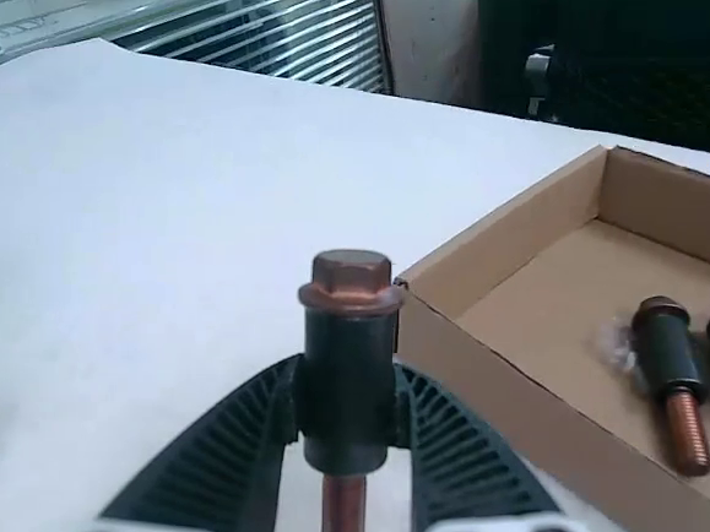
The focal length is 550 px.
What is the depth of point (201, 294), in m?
0.274
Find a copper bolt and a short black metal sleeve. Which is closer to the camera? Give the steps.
Copper bolt: at (689, 440), depth ~ 19.5 cm
Short black metal sleeve: at (346, 397), depth ~ 11.8 cm
Comparison: 11.8 < 19.5
Answer: short black metal sleeve
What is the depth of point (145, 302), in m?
0.271
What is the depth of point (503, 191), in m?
0.339
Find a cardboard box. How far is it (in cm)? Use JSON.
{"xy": [509, 305], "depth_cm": 26.3}
